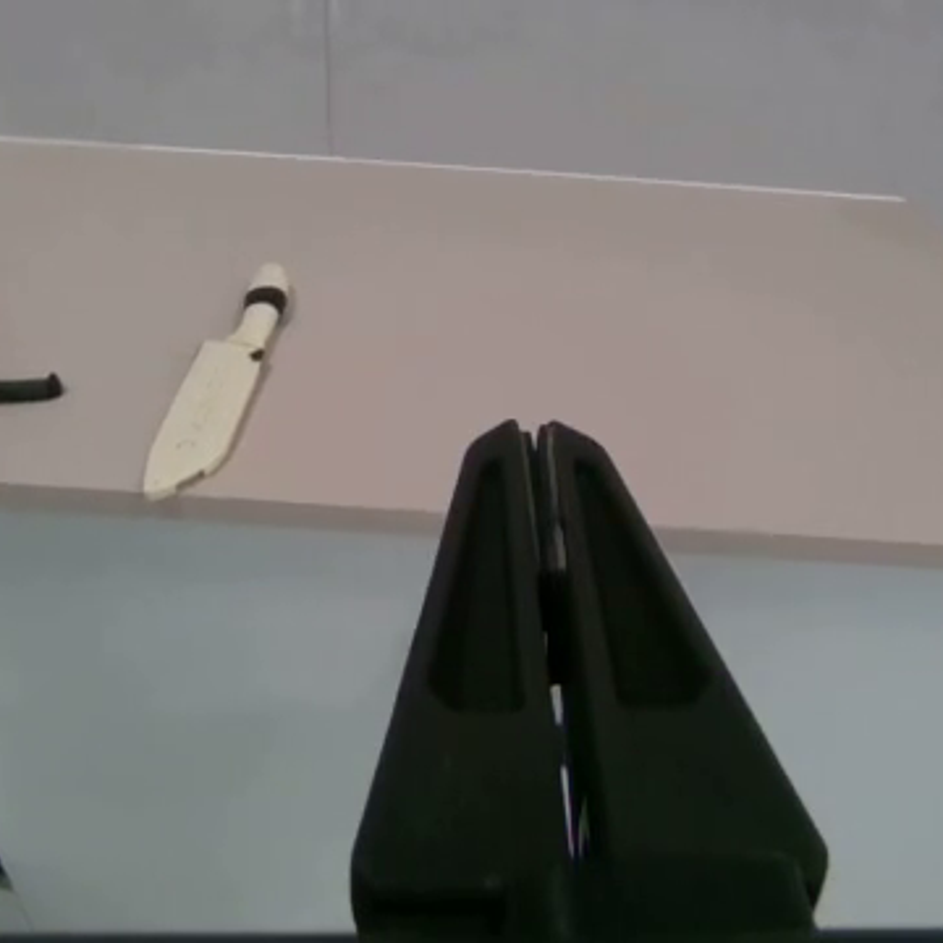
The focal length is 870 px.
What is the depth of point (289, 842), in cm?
72.9
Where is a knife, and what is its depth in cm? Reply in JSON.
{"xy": [218, 399], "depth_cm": 48.7}
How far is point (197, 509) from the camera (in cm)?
45.7
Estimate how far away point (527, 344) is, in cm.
57.0
